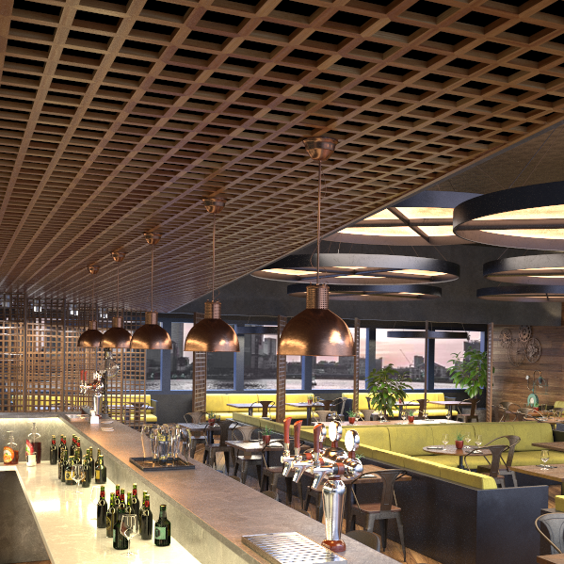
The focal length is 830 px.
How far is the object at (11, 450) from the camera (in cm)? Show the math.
Opposite edges: (11, 431), (10, 465)
True size ~ 30.9 cm
Size in pixels = sqrt((11 - 10)**2 + (465 - 431)**2) = 34 px
Depth = focal length * true size / size in pixels = 830 * 30.9 / 34 = 754.3 cm
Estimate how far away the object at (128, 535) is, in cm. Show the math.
Opposite edges: (126, 514), (129, 553)
True size ~ 20.8 cm
Size in pixels = sqrt((129 - 126)**2 + (553 - 514)**2) = 39 px
Depth = focal length * true size / size in pixels = 830 * 20.8 / 39 = 442.7 cm
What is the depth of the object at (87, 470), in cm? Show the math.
Opposite edges: (87, 449), (87, 487)
True size ~ 29.2 cm
Size in pixels = 487 - 449 = 38 px
Depth = focal length * true size / size in pixels = 830 * 29.2 / 38 = 637.8 cm
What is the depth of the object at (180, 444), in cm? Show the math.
Opposite edges: (177, 424), (178, 465)
True size ~ 22.0 cm
Size in pixels = sqrt((178 - 177)**2 + (465 - 424)**2) = 41 px
Depth = focal length * true size / size in pixels = 830 * 22.0 / 41 = 445.4 cm
